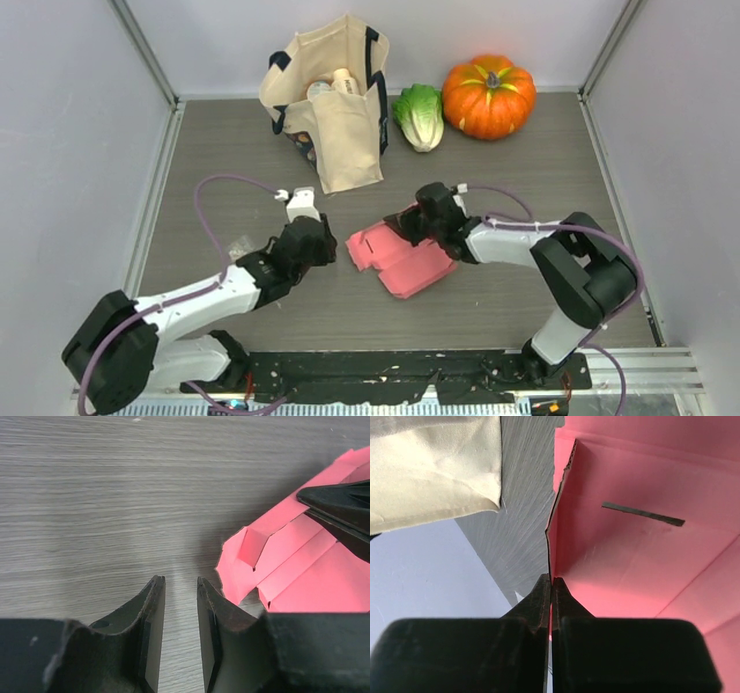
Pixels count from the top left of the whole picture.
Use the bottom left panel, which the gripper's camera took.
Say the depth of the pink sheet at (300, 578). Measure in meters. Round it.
0.25 m
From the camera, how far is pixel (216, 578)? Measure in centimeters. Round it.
23 cm
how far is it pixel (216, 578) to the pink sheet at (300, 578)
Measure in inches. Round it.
4 in
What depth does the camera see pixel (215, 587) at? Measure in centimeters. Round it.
23 cm
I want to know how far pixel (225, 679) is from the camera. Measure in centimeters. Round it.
7 cm
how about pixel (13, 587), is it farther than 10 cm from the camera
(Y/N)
Y
